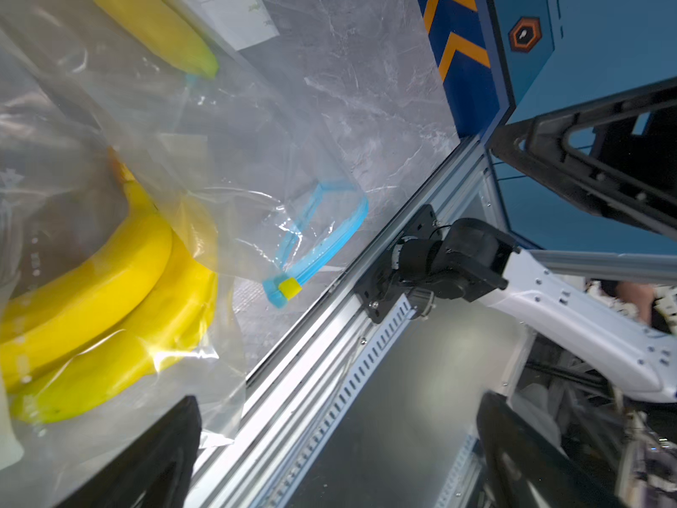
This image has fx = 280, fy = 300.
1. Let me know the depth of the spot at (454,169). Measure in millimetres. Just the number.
525
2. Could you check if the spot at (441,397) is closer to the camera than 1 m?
yes
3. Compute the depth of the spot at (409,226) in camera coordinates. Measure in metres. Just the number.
0.442
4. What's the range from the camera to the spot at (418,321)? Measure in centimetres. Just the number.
48.1
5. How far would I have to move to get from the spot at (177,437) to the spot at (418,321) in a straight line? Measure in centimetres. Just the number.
44.3
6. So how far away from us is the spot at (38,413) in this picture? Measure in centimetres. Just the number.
14.8
